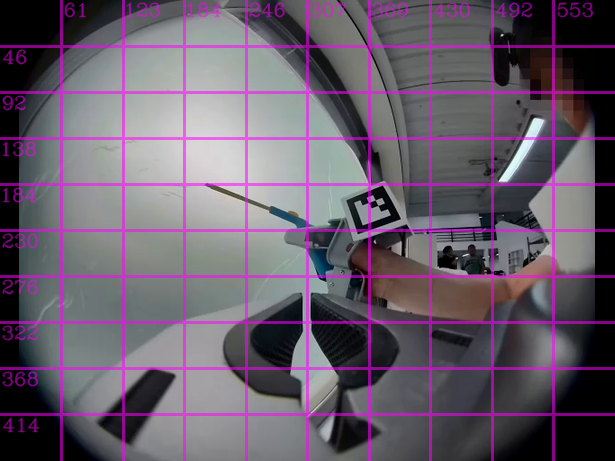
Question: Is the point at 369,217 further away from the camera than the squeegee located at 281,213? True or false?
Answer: false

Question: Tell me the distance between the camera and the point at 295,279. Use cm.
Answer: 35

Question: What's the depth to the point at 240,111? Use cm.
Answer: 23

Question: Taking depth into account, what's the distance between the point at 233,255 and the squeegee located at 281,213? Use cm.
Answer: 13

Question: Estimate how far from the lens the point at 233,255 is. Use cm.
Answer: 22

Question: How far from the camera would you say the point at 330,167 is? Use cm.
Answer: 55

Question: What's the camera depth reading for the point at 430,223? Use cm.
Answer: 294

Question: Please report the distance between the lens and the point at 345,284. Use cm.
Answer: 17

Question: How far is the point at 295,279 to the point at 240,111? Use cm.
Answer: 42

